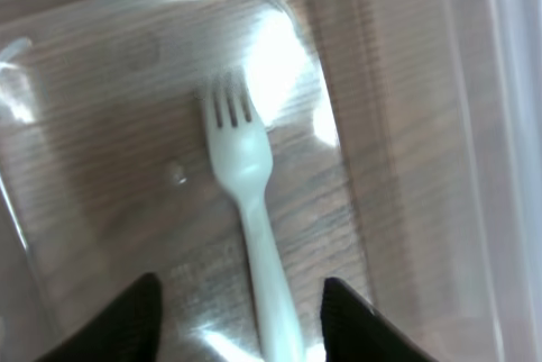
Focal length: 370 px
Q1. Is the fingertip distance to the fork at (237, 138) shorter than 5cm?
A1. Nope.

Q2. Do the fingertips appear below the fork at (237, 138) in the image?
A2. Yep.

